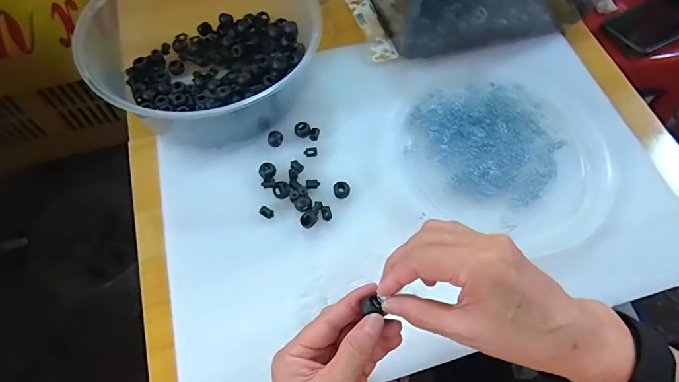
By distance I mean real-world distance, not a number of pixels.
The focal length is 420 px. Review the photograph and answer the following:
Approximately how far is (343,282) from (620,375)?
22.9 centimetres

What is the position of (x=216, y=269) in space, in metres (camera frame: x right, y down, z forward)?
(-0.118, 0.076, 0.402)

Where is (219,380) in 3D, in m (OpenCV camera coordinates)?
(-0.104, 0.164, 0.362)

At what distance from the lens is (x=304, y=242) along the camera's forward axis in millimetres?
423

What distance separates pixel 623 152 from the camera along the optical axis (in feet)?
1.567

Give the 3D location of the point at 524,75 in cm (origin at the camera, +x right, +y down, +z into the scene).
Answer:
(23.3, -14.5, 52.6)

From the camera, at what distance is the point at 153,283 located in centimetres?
40.9

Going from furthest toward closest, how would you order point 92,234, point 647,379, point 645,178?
point 92,234
point 645,178
point 647,379

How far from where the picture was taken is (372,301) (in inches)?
11.95

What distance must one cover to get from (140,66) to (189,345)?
12.98 inches

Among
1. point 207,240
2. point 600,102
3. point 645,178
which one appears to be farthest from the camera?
point 600,102

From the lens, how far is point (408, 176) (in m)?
0.455

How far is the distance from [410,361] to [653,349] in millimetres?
177

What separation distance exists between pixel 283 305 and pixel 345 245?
8.4 centimetres

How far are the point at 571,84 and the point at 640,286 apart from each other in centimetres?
25.5

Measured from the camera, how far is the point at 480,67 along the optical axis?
0.533 m

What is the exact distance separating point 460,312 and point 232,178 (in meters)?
0.275

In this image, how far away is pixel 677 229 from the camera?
1.460ft

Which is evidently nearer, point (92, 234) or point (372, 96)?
point (372, 96)

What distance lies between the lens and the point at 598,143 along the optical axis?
48.3 cm

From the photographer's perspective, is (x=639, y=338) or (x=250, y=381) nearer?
(x=639, y=338)

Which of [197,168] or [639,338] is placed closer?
[639,338]

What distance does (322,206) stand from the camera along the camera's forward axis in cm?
43.5
